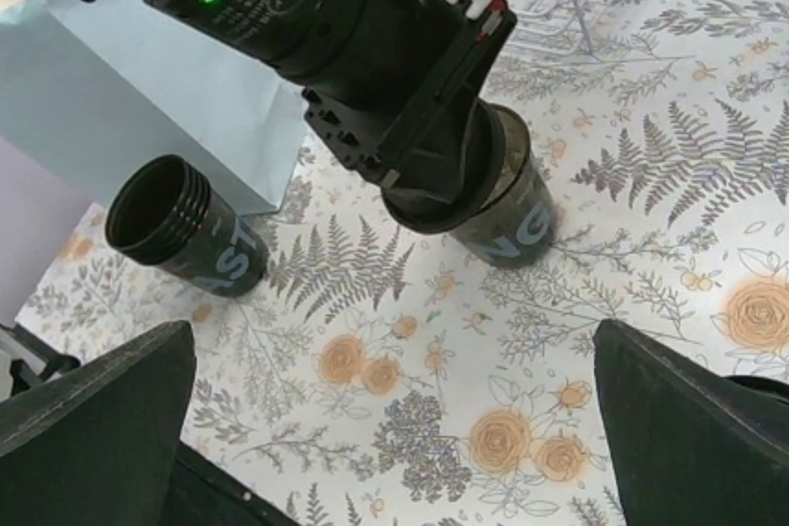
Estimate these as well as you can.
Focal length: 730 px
The way the pale blue paper bag at column 100, row 87 must go, vertically in the frame, to land at the small black disposable cup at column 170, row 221 is down.
Answer: to be horizontally centred in the photo, the small black disposable cup moves right.
